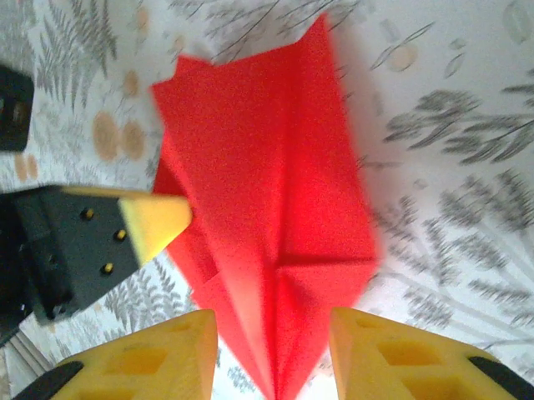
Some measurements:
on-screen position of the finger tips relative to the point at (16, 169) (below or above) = Below.
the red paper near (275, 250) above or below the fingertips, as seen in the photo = Above.
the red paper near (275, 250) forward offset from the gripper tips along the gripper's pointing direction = 5.9 cm.
